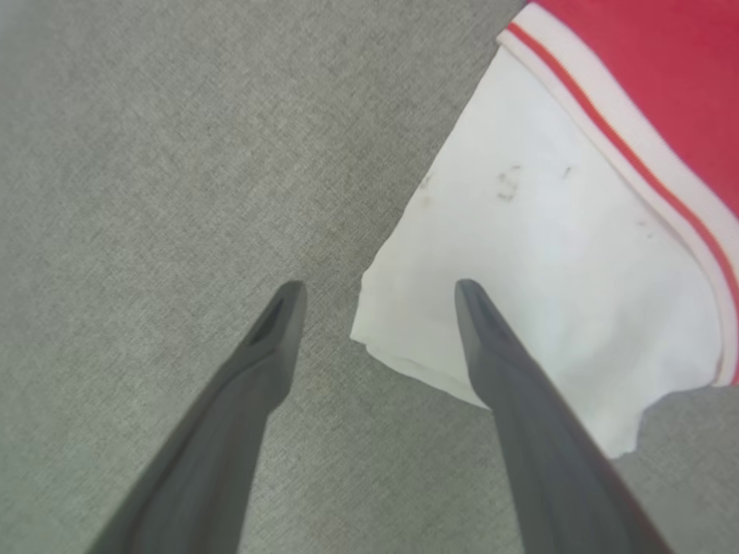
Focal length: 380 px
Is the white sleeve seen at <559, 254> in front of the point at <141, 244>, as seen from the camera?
Yes
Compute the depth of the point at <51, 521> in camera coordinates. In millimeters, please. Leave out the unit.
178
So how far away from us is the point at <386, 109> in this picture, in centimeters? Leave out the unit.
15
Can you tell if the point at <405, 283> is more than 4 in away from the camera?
Yes
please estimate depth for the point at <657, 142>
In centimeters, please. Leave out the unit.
12
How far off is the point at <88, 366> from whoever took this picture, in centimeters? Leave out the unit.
17
